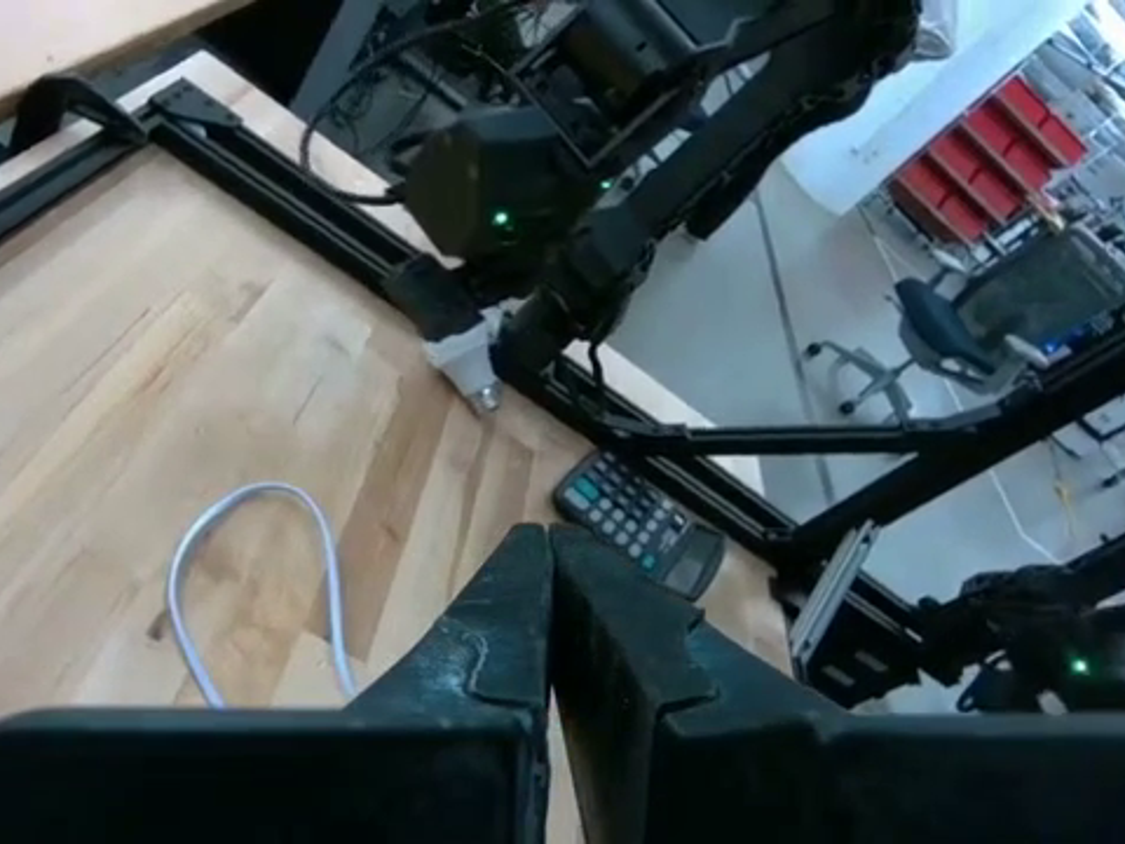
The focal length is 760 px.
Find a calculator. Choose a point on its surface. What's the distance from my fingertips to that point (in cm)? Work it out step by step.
Where the fingertips would meet: pixel (556, 561), depth: about 11.0 cm
Calculator: pixel (636, 526), depth: about 66.7 cm
Ahead = object depth - fingertip depth = 66.7 - 11.0 = 55.7 cm
Right of the fingertips: about 12.2 cm
Down from the fingertips: about 6.7 cm
Distance = sqrt(ahead^2 + right^2 + down^2) = sqrt(55.7^2 + 12.2^2 + 6.7^2) = 57.4 cm
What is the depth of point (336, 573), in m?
0.481
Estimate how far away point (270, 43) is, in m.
2.281
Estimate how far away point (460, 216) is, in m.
0.417
